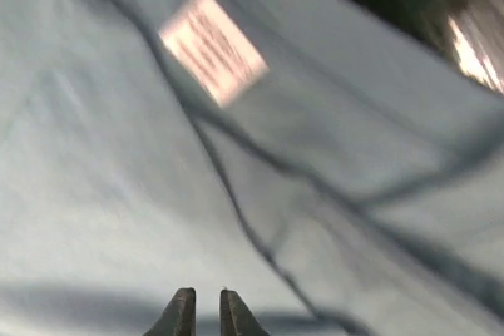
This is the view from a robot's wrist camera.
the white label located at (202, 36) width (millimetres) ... 20
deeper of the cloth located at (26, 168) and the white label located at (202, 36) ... cloth
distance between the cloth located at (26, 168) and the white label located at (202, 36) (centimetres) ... 9
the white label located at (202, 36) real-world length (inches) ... 1
